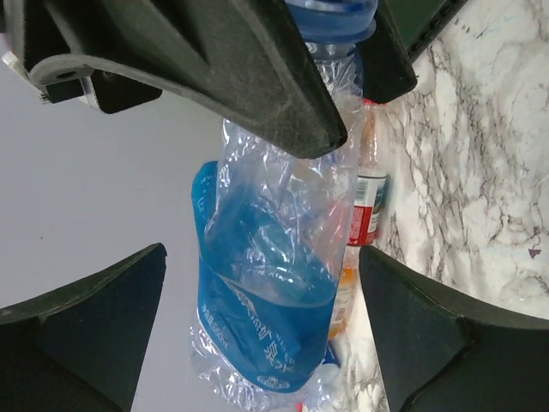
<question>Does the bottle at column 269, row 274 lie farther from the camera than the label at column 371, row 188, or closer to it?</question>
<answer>closer</answer>
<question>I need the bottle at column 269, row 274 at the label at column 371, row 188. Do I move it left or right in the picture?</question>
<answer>right</answer>
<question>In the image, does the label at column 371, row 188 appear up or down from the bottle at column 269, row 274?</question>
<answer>up</answer>
